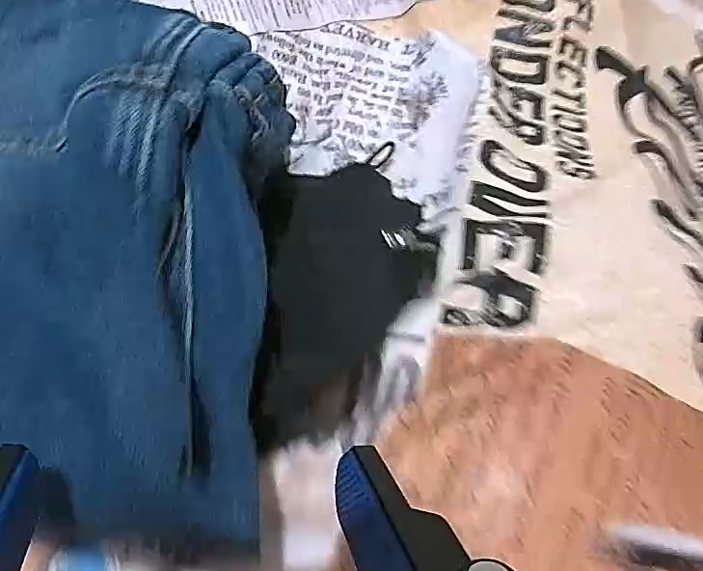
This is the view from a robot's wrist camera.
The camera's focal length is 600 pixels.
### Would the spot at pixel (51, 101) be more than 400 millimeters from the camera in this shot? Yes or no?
no

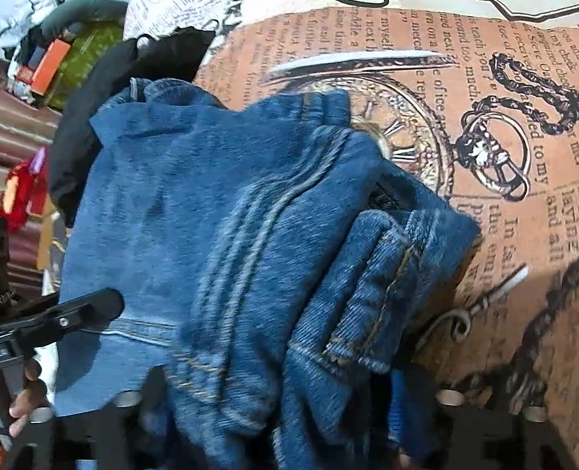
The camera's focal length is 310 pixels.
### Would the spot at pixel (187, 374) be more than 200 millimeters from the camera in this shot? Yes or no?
no

